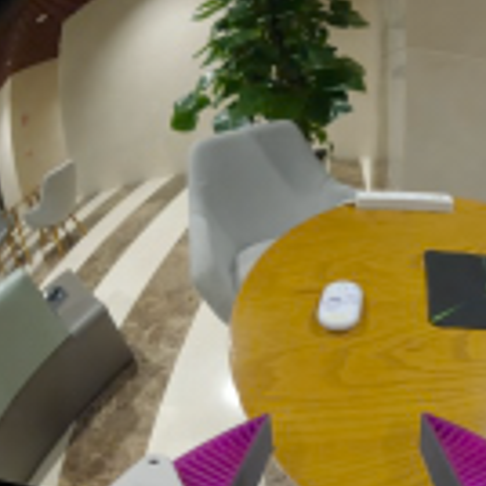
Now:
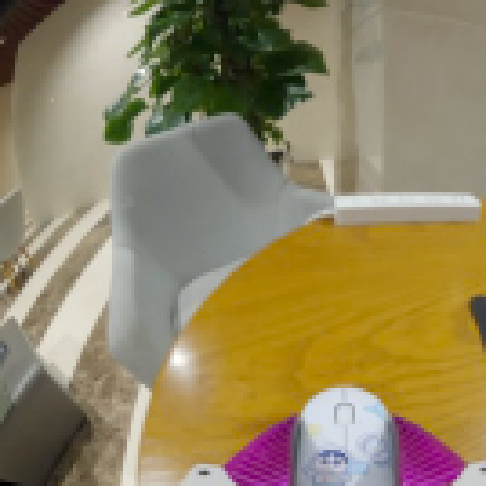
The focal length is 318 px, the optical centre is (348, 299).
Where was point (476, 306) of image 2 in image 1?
[427, 255]
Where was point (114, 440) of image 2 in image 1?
[157, 376]
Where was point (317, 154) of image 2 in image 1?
[357, 153]
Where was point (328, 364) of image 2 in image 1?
[340, 271]
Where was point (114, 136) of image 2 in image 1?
[179, 125]
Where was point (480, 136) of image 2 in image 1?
[482, 150]
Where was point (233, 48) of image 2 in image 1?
[288, 63]
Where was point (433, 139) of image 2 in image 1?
[443, 152]
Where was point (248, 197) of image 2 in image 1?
[297, 187]
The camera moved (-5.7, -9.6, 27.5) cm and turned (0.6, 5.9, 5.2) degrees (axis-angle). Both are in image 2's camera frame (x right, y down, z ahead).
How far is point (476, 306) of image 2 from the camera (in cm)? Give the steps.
In image 1: (427, 255)
Lens distortion: too large to triangulate
Depth: about 32.5 cm
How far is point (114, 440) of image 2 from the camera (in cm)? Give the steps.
In image 1: (157, 376)
Lens distortion: too large to triangulate
Depth: about 89.5 cm
